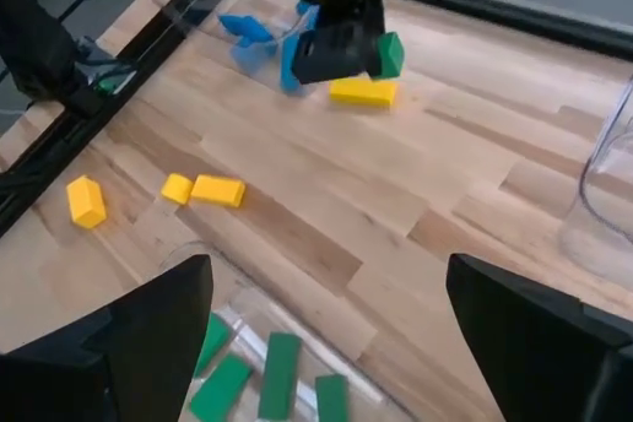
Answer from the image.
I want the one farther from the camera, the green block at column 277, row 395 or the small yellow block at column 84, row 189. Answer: the small yellow block
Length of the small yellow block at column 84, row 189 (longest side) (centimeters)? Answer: 7.1 centimeters
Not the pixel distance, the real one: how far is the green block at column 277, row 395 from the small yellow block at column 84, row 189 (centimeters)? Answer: 36.7 centimeters
